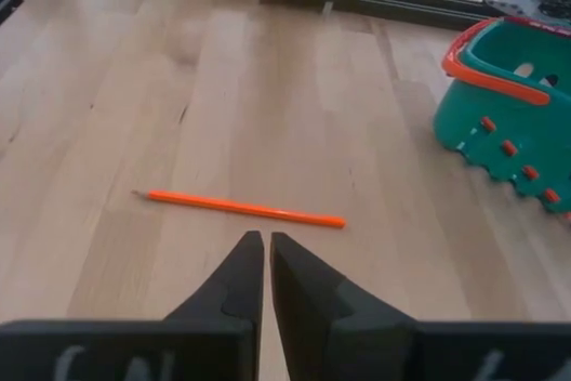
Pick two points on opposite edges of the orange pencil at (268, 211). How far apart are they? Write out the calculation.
Actual span: about 17.4 cm
Endpoints: (133, 191), (345, 223)
Span in pixels = sqrt((345 - 133)^2 + (223 - 191)^2) = 214 px
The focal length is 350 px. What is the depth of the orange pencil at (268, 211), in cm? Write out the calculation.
Depth = focal length * actual span / span in pixels = 350 * 17.4 / 214 = 28.5 cm
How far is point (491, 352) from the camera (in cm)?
3.5
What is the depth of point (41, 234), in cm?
25.3
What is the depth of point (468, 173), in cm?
35.0
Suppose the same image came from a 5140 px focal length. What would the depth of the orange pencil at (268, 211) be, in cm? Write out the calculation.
Depth = focal length * actual span / span in pixels = 5140 * 17.4 / 214 = 417.9 cm
